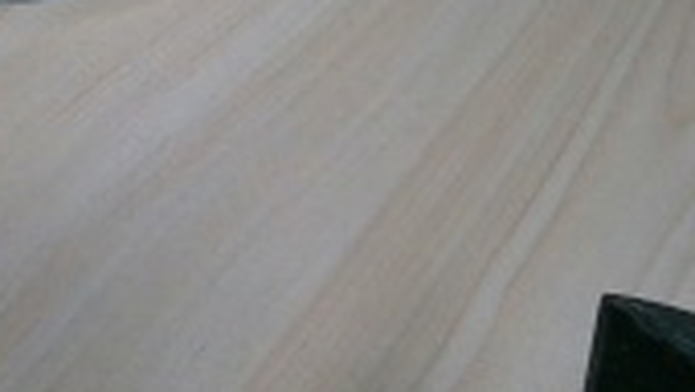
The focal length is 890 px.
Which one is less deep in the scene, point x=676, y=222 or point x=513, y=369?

Point x=513, y=369.

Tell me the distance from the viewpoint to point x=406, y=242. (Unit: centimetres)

16.6 cm.

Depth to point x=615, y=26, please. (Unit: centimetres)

21.3 cm.

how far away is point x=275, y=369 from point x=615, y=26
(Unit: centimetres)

11.6 cm.

